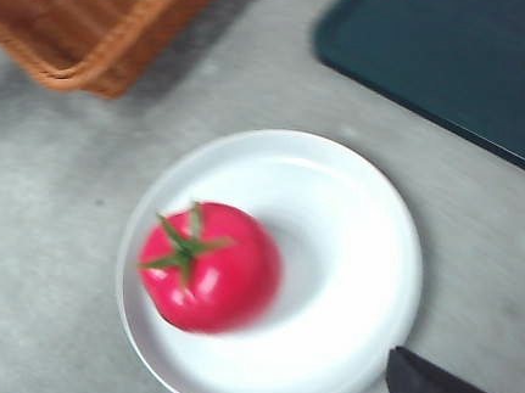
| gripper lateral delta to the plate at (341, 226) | Right 10 centimeters |
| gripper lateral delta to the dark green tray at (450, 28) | Right 18 centimeters |
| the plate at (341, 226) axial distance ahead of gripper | 22 centimeters |
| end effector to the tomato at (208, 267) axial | 16 centimeters |
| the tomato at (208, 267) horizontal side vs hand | Right |
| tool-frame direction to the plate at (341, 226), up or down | Down |
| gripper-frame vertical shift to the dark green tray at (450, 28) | Up 7 centimeters |
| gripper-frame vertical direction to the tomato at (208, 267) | Down |
